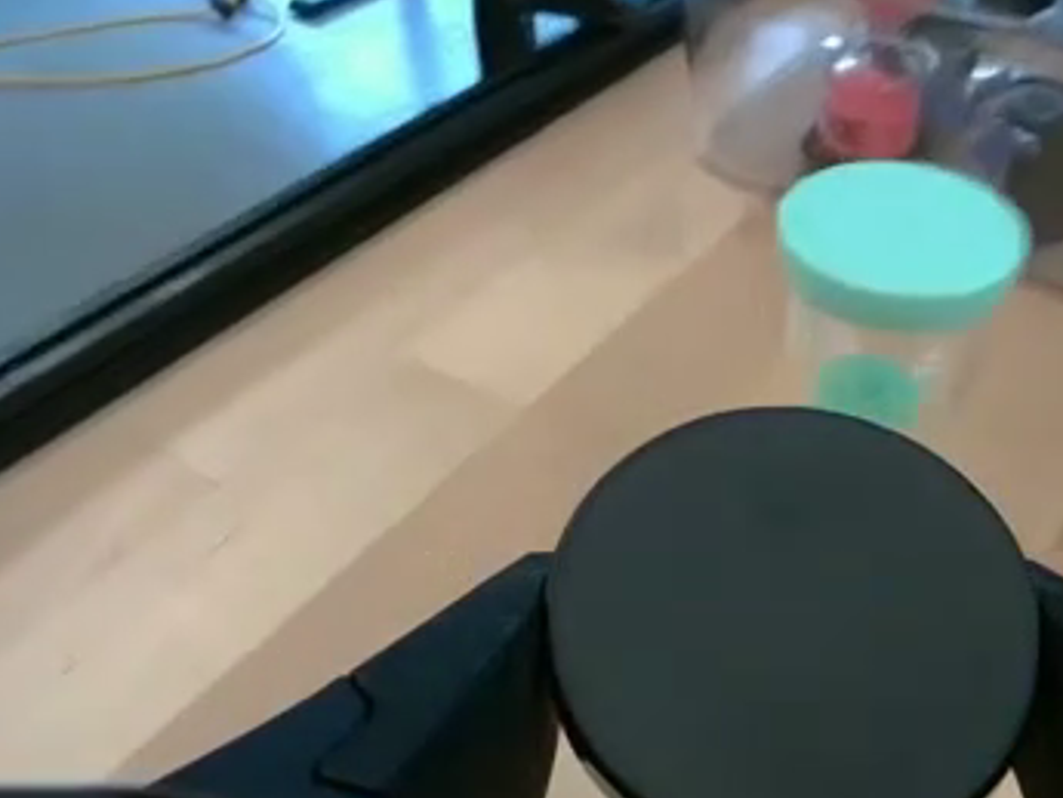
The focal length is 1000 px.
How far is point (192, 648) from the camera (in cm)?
22.6
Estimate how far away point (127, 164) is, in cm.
201.5
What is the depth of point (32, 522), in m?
0.25
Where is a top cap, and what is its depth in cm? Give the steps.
Location: (901, 232)
Edge pixels: (781, 246), (1027, 246)
Size in the image = 1027 - 781 = 246 px
Real size ≈ 4.3 cm
Distance = focal length * real size / size in the image = 1000 * 4.3 / 246 = 17.5 cm
